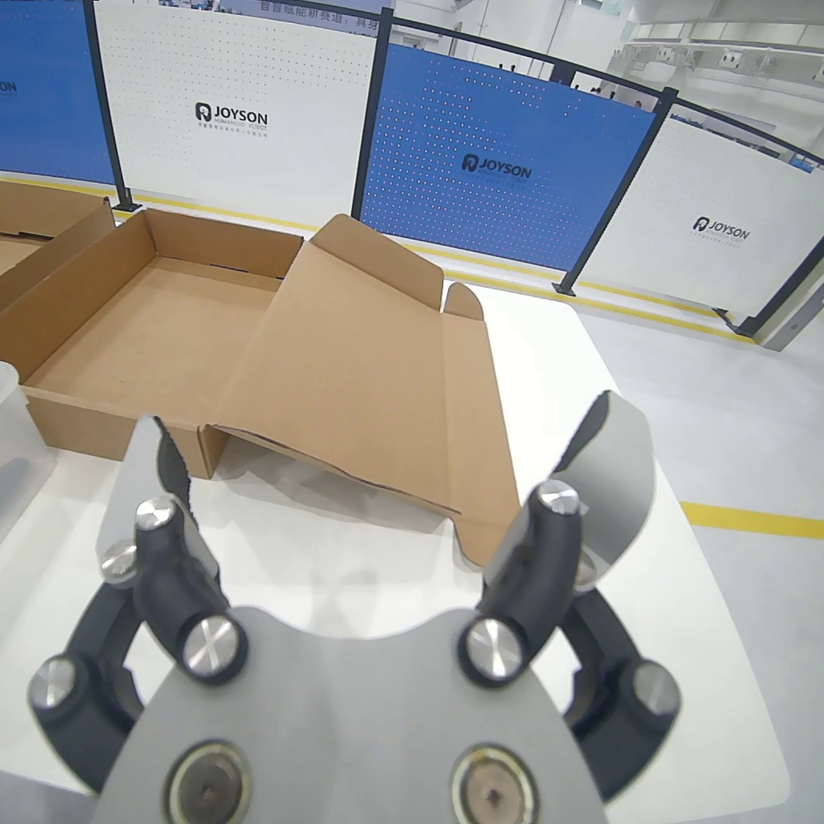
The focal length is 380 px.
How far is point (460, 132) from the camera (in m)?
1.981
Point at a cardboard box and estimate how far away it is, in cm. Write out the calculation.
Position in the image: (340, 367)
Opposite edges: (38, 286), (502, 415)
Size in the image = sqrt((502 - 38)**2 + (415 - 286)**2) = 482 px
Actual size ~ 48.2 cm
Distance from the camera = focal length * actual size / size in the image = 380 * 48.2 / 482 = 38.0 cm
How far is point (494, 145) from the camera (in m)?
2.004
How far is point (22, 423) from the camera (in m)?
0.237
